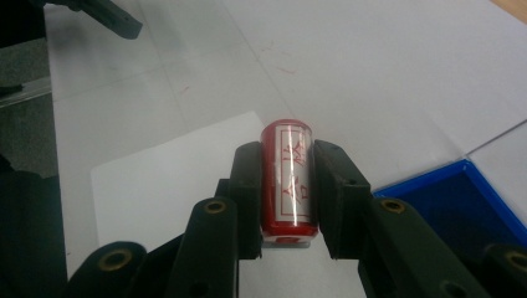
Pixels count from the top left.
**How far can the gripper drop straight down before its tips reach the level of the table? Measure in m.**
0.096 meters.

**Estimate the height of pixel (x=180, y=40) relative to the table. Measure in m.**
0.000 meters.

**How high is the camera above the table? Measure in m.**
0.197 meters.

